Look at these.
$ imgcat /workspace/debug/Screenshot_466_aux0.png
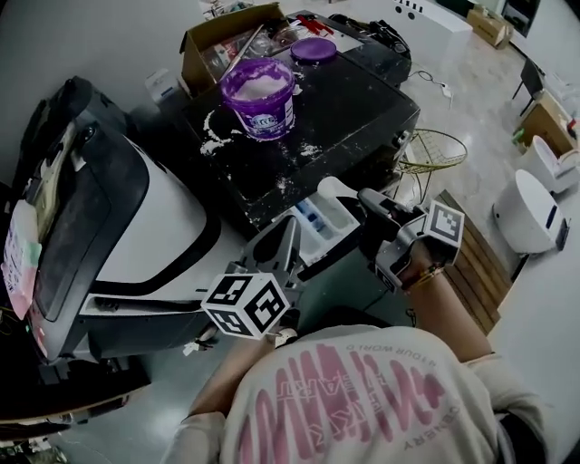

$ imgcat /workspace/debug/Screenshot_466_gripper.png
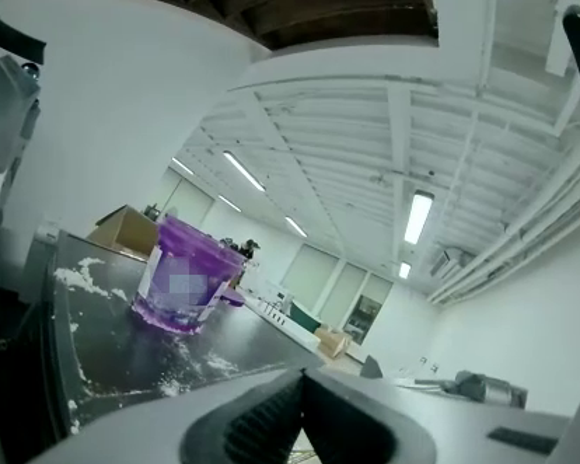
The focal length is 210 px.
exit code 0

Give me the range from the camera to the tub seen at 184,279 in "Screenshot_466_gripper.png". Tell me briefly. I'd say 0.30 m.
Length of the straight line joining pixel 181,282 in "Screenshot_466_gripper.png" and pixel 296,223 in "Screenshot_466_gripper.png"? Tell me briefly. Roughly 4.35 m in a straight line.
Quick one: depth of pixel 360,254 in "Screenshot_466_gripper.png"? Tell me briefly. I'd say 4.39 m.
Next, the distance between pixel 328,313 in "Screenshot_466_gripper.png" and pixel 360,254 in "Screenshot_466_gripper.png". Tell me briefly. It comes to 1.45 m.
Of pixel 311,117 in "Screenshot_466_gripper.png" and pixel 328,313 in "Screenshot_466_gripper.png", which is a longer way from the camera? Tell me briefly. It would be pixel 328,313 in "Screenshot_466_gripper.png".
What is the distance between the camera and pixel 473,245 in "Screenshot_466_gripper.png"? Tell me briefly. 2.36 m.
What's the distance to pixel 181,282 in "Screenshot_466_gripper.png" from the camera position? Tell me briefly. About 0.30 m from the camera.
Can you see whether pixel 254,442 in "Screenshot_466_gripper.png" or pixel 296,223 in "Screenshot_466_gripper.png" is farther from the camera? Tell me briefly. Probably pixel 296,223 in "Screenshot_466_gripper.png".
